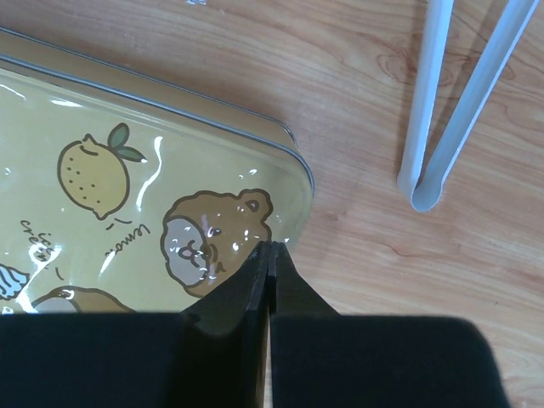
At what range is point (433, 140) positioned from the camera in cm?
21.7

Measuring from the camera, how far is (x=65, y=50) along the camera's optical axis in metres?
0.182

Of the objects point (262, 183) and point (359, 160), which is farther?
point (359, 160)

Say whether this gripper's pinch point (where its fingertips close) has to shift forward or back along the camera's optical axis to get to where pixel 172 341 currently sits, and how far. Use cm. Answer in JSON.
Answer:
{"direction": "back", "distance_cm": 11.6}

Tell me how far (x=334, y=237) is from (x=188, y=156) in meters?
0.126

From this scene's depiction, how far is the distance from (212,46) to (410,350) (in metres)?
0.187

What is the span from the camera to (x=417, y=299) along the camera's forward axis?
27.0 cm

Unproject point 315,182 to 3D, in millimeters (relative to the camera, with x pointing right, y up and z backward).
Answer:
(27, 13, -224)

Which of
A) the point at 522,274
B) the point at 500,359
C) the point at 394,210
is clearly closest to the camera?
the point at 394,210

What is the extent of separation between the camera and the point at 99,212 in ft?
0.520

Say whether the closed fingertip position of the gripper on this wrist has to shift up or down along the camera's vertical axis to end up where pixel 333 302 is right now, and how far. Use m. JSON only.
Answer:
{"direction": "down", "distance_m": 0.053}

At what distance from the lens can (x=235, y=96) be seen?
199mm

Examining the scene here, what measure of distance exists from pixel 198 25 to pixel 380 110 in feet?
0.354

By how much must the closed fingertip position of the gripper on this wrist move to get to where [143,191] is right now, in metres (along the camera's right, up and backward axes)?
(-0.054, 0.024, -0.006)

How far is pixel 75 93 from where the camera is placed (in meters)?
0.138

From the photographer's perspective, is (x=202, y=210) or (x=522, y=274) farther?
(x=522, y=274)

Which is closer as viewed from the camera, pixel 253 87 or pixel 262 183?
pixel 262 183

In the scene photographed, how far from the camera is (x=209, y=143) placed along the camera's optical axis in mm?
149

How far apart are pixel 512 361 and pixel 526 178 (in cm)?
17.7

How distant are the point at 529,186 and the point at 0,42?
298mm

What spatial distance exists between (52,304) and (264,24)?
17.2 cm

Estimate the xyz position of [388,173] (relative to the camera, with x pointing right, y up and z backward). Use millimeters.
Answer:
(73, 19, -224)

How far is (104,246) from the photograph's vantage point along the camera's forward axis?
0.541 ft

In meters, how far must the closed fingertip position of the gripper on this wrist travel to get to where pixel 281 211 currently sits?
0.021

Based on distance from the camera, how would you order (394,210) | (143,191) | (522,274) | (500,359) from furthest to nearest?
(500,359) > (522,274) > (394,210) > (143,191)

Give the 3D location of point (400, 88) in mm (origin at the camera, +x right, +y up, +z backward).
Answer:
(73, 65, -202)

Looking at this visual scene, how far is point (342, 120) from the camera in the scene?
0.682 ft
